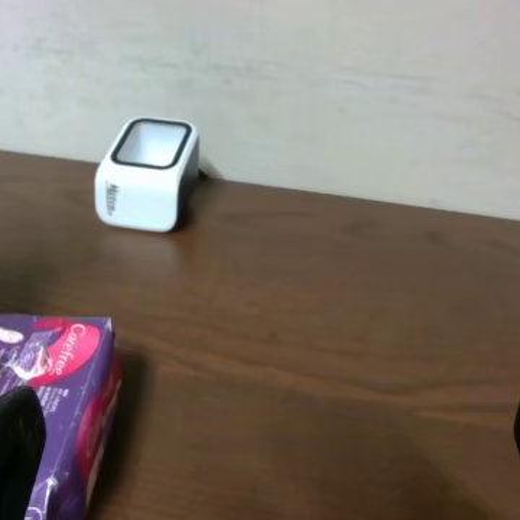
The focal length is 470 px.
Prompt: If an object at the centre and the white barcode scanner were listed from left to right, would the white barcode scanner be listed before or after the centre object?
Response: before

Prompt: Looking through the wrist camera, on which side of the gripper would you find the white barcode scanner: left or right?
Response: left

